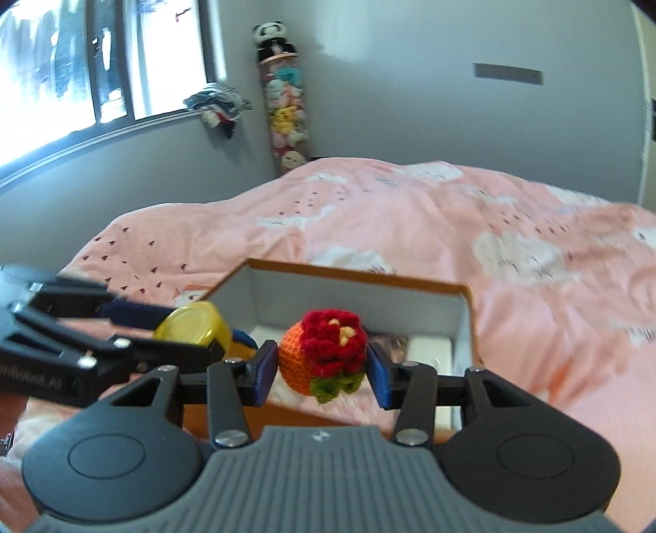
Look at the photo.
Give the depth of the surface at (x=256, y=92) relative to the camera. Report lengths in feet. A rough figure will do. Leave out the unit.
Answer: 6
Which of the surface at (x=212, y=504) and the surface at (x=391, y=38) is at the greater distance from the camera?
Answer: surface at (x=391, y=38)
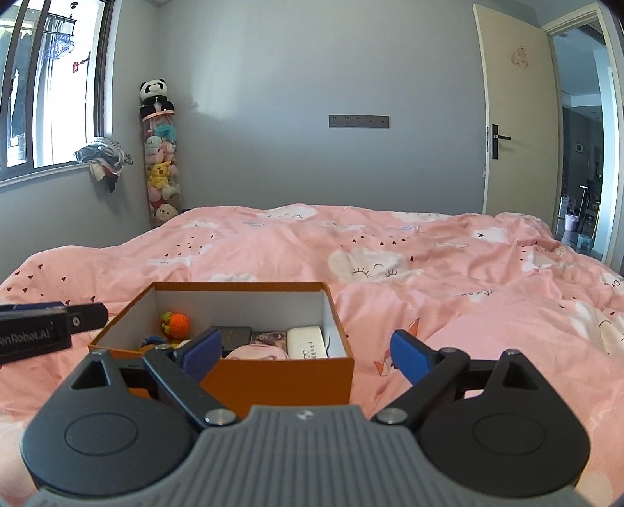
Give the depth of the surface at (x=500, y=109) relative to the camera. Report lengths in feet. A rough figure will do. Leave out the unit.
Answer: 5
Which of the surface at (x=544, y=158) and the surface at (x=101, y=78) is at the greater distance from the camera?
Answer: surface at (x=544, y=158)
